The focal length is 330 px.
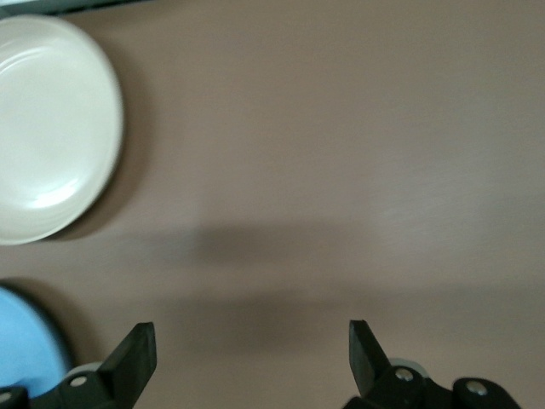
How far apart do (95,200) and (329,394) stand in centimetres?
25.3

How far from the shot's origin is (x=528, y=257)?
0.234m

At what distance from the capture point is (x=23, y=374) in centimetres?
28.8

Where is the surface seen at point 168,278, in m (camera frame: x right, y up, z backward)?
(-0.089, -0.061, -0.276)

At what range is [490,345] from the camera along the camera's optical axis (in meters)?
0.235

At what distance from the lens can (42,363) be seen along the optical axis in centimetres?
28.6

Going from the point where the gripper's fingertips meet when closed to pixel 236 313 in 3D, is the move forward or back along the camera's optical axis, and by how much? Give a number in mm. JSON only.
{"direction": "forward", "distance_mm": 102}

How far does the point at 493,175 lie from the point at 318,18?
184mm

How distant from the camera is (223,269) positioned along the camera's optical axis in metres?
0.270

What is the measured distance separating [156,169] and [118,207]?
0.048m

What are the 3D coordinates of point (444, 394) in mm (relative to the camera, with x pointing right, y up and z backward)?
(52, -58, -101)

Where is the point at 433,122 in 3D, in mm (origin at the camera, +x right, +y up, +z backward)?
(122, 64, -249)

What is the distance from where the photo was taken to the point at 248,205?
0.269 m

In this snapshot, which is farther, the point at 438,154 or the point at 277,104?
the point at 277,104

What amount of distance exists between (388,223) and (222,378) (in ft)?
0.593

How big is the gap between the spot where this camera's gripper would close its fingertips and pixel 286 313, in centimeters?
10.1

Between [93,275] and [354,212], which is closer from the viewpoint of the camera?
[354,212]

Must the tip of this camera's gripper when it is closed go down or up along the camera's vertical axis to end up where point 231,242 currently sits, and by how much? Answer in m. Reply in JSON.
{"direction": "up", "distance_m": 0.030}

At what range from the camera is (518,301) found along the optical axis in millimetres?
233

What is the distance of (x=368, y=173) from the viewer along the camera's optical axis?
255 mm

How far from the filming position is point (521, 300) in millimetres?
233

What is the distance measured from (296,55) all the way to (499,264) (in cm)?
22.3

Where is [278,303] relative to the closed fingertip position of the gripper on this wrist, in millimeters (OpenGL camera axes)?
(14, -18, -97)

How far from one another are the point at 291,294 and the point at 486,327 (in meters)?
0.143

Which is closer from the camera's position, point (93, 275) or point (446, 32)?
point (446, 32)
